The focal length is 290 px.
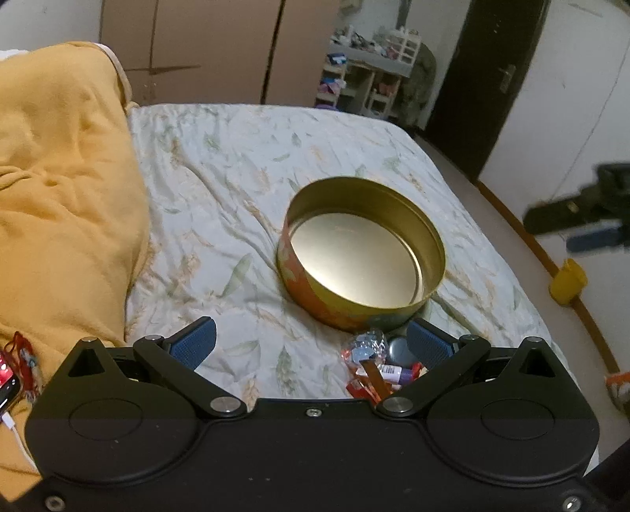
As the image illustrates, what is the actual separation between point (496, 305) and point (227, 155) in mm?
655

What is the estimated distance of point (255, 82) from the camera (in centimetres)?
179.1

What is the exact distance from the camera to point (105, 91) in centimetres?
40.7

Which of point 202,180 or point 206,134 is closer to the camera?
point 202,180

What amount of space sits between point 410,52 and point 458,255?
240.6 cm

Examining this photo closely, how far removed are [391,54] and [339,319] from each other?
2.603 m

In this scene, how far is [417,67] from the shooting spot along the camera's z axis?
7.682 ft

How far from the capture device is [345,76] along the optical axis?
213.7cm

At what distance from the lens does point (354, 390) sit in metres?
0.350

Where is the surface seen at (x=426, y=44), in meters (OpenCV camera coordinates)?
(1.157, -2.075, 2.306)

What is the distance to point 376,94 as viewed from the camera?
2.385 meters

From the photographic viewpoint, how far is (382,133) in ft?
2.857

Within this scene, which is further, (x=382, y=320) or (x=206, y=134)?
(x=206, y=134)

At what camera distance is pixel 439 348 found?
0.103 meters

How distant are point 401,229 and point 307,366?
1.088 feet

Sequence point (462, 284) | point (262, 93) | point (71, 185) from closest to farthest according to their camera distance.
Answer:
point (71, 185) < point (462, 284) < point (262, 93)

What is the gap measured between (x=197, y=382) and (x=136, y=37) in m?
2.168

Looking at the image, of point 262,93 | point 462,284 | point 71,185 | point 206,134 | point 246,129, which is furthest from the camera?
point 262,93

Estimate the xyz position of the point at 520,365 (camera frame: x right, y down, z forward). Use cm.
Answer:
(6.2, 3.5, 6.6)

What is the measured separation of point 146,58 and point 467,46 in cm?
271.6

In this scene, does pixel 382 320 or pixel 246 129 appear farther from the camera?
pixel 246 129

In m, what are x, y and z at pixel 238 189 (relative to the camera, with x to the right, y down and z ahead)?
(-0.145, -0.114, 0.555)

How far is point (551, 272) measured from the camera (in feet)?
5.284
